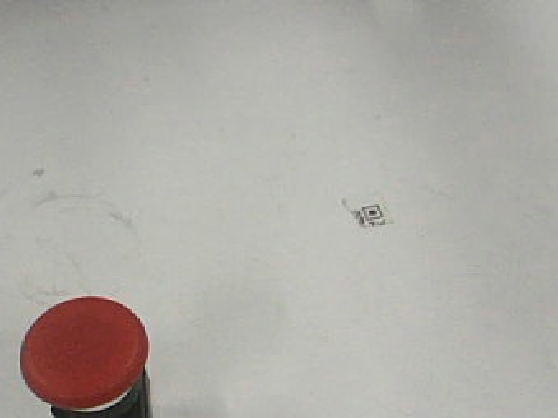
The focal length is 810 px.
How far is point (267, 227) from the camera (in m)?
0.368
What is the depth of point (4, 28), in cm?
44.3
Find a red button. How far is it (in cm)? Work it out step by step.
Location: (84, 349)
Endpoints: (22, 352), (147, 352)
Span in the image = 147 - 22 = 125 px
True span ~ 3.8 cm
Depth = focal length * true span / span in the image = 810 * 3.8 / 125 = 24.6 cm
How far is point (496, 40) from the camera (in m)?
0.432
